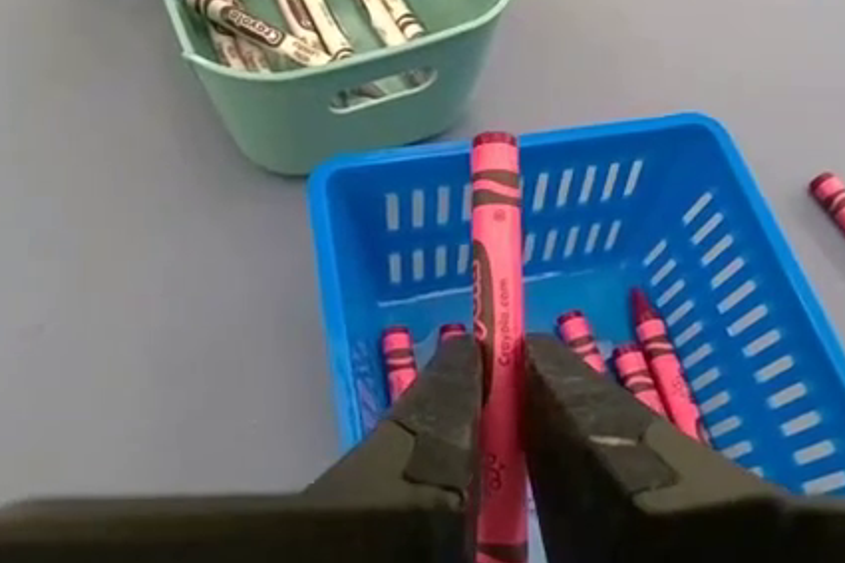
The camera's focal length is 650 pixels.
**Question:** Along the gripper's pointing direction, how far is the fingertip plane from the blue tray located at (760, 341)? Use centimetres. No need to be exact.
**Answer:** 5 cm

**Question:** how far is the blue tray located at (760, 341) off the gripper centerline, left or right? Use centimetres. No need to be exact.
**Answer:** right by 7 cm

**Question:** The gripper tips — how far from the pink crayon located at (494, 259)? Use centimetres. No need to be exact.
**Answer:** 2 cm

